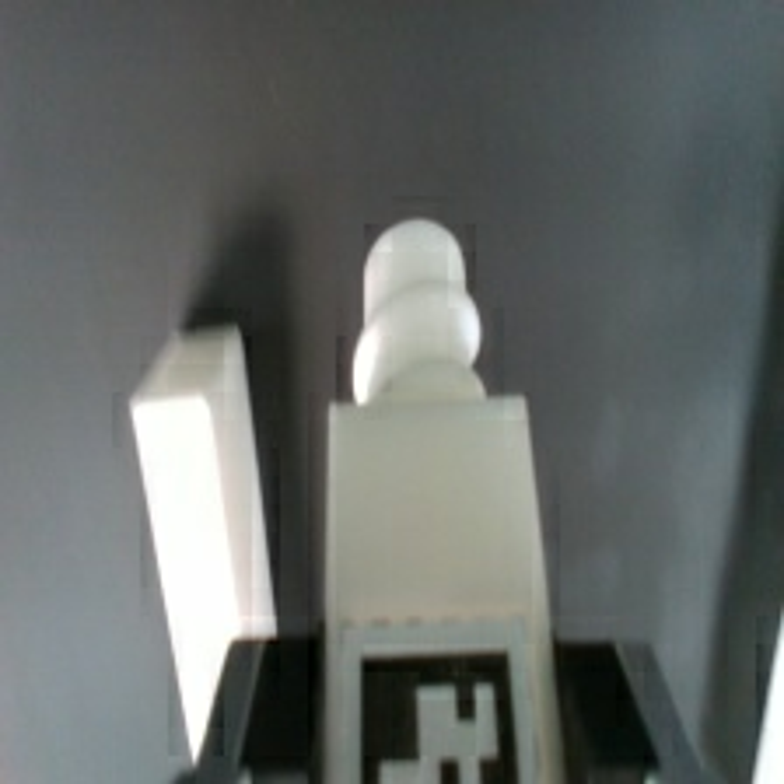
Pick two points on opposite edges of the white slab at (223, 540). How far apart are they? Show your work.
Real span ~ 3.4 cm
Opposite edges: (155, 549), (262, 535)
Span in pixels = sqrt((262 - 155)**2 + (549 - 535)**2) = 108 px
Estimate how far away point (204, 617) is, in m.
0.162
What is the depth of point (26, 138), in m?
0.162
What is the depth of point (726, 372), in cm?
17.0
